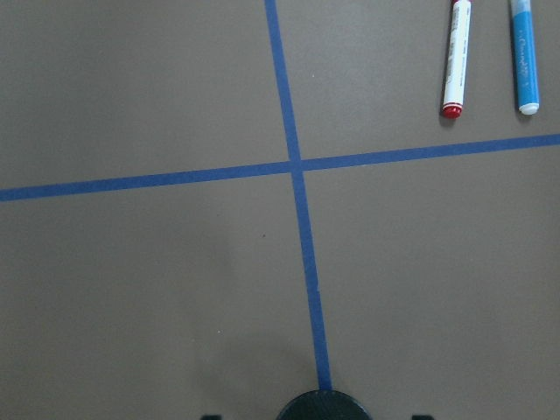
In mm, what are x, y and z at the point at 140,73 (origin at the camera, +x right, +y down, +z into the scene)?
(-123, -119, 355)

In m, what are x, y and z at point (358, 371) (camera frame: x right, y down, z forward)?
(0.060, 0.126, 0.313)

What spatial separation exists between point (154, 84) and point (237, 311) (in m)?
0.207

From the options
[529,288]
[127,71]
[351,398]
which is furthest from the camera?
[127,71]

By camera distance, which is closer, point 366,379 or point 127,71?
point 366,379

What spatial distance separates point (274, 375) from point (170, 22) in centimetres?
31.7

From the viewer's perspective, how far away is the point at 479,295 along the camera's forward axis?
0.328 meters

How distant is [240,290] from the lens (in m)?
0.321

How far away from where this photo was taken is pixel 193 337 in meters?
0.313

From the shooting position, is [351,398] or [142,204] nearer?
[351,398]

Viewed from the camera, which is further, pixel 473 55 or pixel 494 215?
pixel 473 55

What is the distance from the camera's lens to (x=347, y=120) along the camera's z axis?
354mm

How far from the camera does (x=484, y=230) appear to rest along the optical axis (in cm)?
33.9

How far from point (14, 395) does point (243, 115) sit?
0.921 ft

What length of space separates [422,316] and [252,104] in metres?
0.227

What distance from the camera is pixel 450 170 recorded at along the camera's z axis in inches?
13.72

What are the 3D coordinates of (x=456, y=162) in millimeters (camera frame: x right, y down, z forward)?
(153, -40, 350)

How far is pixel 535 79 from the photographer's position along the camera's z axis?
1.170 ft

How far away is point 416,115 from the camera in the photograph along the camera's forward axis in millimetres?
357

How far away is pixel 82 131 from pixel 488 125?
35.3cm

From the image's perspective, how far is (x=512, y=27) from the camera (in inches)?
14.96

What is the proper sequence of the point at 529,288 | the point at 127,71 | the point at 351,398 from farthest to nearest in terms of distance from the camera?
the point at 127,71 > the point at 529,288 > the point at 351,398

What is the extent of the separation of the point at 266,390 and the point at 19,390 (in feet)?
0.607
